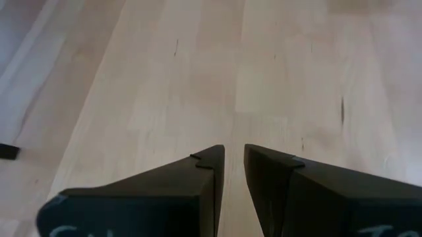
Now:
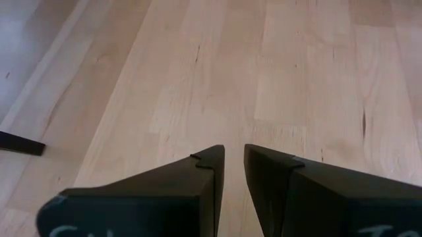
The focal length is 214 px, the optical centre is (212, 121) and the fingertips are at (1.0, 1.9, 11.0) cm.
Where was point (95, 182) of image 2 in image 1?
[74, 183]
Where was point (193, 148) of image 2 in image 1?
[176, 144]
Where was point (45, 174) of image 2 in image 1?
[21, 177]
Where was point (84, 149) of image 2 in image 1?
[62, 150]
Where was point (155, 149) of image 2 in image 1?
[136, 146]
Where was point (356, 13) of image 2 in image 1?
[333, 3]
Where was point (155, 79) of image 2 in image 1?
[134, 75]
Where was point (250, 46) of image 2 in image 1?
[229, 40]
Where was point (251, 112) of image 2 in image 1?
[232, 105]
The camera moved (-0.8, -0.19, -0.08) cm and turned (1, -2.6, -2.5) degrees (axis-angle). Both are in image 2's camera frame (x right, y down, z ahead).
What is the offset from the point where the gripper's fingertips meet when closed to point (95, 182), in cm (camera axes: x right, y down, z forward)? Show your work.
In image 1: (74, 183)
Lens distortion: small
Corrected for the turn = (74, 183) rotated by (-1, 2.6, 2.5) degrees = (84, 180)
Shift in x = 84 - 95 = -11 px
Pixels from centre = 84 - 212 = -128 px
Depth = (focal length * move right - pixels from centre * move ahead) / shift = (214 * (-0.8) - (-128) * (-0.08)) / (-11) = (-171.2 - 10.24) / (-11) = -181.44 / (-11) = 16.5 cm
Right of the camera ~ -9.2 cm
Down from the camera ~ 4.8 cm
From the fingertips = (right, down, depth) - fingertips = (-9.2, 4.8, 16.5) - (1.0, 1.9, 11.0) = (-10.2, 2.9, 5.5) cm
Between the fingers? no
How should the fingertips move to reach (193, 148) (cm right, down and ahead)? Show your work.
In image 1: (176, 144)
Lens distortion: small
Corrected for the turn = (176, 144) rotated by (-1, 2.6, 2.5) degrees = (185, 146)
Shift in x = 185 - 193 = -8 px, too small to triangulate
Depth ~ 17.7 cm
Right of the camera = (x - centre x) * depth / focal length = (193 - 212) * 17.7 / 214 = -1.6 cm
Down from the camera = (y - centre y) * depth / focal length = (148 - 121) * 17.7 / 214 = 2.2 cm
From the fingertips = (right, down, depth) - fingertips = (-1.6, 2.2, 17.7) - (1.0, 1.9, 11.0) = (-2.6, 0.3, 6.7) cm
Between the fingers? no
